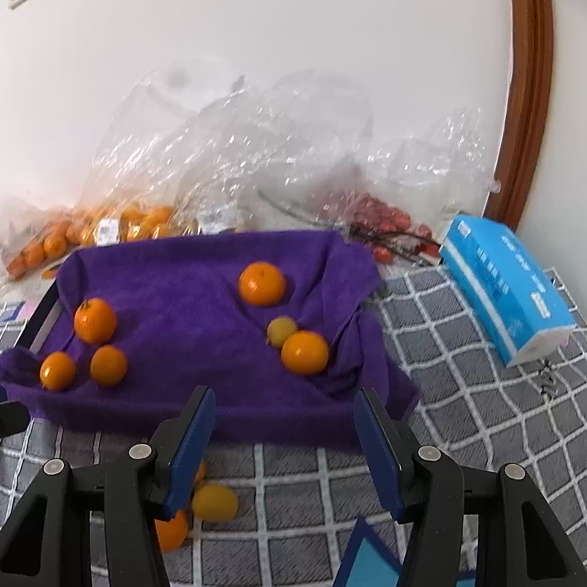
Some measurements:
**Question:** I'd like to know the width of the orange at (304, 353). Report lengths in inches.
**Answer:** approximately 1.4 in

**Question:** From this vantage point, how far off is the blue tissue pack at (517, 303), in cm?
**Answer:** approximately 20.3 cm

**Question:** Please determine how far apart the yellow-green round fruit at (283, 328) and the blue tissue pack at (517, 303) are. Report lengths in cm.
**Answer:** approximately 20.2 cm

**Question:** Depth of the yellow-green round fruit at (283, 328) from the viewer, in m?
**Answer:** approximately 0.241 m

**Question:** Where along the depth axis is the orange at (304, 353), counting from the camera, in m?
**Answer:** approximately 0.216 m

